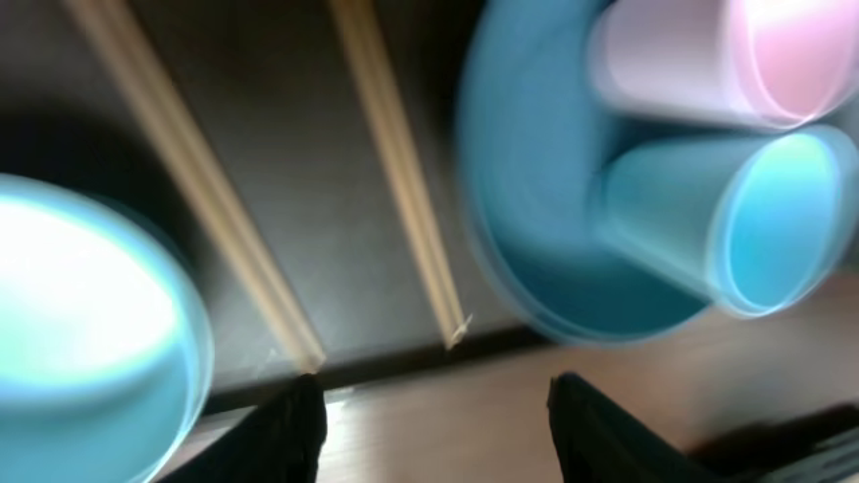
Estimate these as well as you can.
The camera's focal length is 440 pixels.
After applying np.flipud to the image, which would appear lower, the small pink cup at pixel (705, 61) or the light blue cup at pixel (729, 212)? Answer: the small pink cup
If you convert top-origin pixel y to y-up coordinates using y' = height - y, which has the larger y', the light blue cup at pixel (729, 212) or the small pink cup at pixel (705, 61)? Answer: the small pink cup
